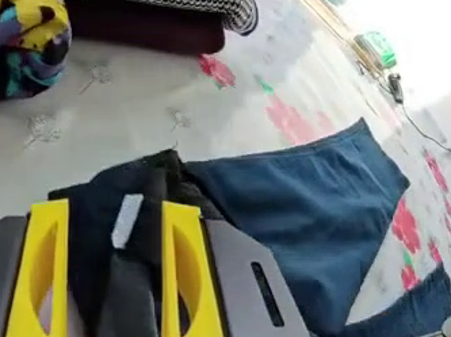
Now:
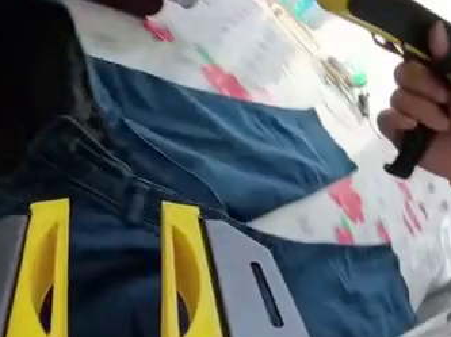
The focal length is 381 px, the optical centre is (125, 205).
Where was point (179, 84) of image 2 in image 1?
[260, 153]
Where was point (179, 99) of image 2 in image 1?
[262, 174]
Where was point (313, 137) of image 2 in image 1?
[369, 159]
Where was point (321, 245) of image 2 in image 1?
[395, 303]
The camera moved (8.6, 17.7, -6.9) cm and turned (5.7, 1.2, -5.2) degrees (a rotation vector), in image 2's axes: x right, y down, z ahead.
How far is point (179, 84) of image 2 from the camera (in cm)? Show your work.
In image 1: (260, 153)
Lens distortion: too large to triangulate
Depth by eye ≈ 56.1 cm
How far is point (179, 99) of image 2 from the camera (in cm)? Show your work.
In image 1: (262, 174)
Lens distortion: too large to triangulate
Depth by eye ≈ 52.2 cm
